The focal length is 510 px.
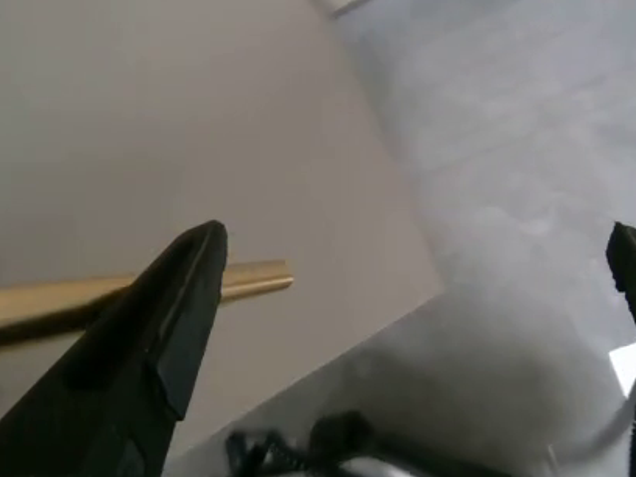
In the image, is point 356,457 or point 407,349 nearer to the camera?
point 356,457

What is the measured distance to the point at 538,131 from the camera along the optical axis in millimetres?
646

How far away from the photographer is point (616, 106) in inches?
23.68

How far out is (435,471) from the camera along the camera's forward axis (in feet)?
1.654

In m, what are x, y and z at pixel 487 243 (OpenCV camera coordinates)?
(0.230, 0.007, 0.670)

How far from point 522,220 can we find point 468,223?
7.3cm

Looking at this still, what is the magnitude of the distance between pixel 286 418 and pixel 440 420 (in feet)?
0.822

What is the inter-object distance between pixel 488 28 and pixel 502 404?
520 millimetres

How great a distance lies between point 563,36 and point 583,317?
0.374 m

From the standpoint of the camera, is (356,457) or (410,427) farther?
(410,427)

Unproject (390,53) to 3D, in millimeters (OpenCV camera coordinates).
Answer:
(110, -277, 761)

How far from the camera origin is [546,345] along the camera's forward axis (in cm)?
63.3

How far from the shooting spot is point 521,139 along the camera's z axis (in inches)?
25.82

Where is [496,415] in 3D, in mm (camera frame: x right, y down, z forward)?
(244, 243, 666)

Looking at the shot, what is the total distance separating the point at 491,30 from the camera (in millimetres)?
687

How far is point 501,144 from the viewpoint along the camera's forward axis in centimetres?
66.9

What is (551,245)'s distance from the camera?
2.064ft

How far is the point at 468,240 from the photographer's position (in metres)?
0.683

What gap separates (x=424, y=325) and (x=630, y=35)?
467 millimetres

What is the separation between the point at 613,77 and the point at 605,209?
0.171 m
